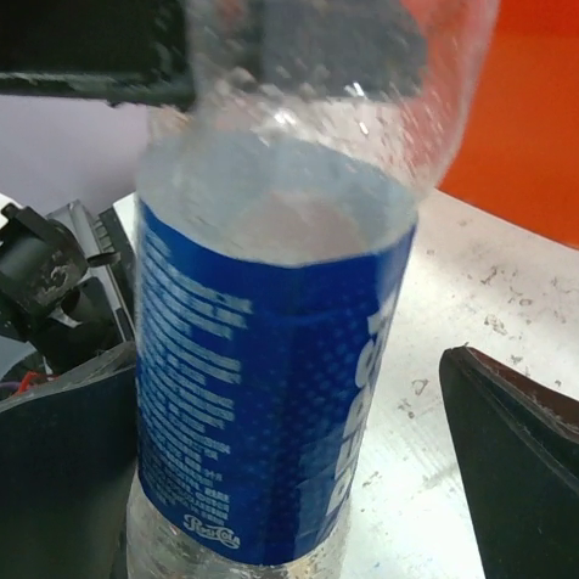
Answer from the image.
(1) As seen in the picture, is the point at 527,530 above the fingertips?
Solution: No.
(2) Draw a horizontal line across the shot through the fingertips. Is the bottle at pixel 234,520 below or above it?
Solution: Below.
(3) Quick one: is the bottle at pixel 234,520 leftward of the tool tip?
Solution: Yes.
